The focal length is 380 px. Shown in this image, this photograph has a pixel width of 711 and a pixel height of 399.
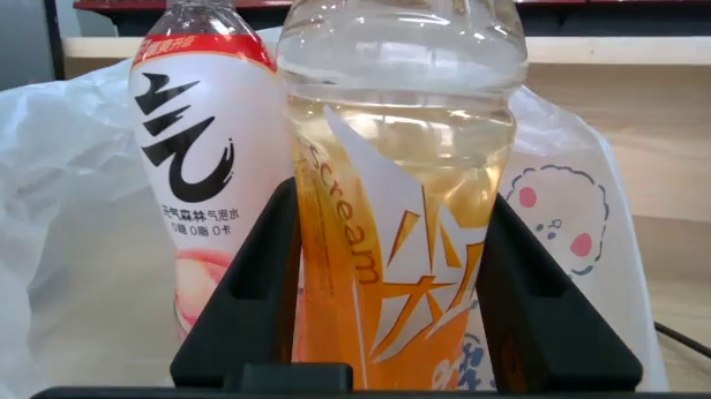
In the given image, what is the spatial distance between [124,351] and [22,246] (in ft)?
0.26

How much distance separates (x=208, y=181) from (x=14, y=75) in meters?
0.35

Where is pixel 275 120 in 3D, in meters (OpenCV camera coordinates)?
(-0.034, -0.033, 0.159)

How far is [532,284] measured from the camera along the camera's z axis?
0.09m

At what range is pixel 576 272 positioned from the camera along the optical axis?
0.16 meters

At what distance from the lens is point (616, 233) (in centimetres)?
14.6

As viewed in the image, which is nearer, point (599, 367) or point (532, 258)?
point (599, 367)

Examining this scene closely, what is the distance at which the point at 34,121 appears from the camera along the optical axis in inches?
7.77

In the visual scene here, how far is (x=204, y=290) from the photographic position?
0.17 metres

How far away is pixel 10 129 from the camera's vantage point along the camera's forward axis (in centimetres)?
18.9

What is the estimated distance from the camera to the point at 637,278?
0.14 meters

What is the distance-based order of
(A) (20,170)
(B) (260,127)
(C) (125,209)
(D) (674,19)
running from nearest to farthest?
(B) (260,127), (A) (20,170), (C) (125,209), (D) (674,19)

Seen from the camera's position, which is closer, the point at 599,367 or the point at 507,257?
the point at 599,367

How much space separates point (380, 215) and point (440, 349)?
0.152 ft

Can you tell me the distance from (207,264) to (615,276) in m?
0.17

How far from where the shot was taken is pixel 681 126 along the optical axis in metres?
0.38

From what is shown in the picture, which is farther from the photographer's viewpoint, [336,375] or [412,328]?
[412,328]

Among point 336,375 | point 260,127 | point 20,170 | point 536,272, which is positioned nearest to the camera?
point 336,375

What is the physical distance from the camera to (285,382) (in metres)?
0.06

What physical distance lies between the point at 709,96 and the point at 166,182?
0.47m

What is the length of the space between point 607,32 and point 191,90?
6.365ft

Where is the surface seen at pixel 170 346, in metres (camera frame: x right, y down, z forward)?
(-0.108, 0.086, 0.218)

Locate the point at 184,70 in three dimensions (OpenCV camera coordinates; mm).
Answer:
(-62, -46, 137)
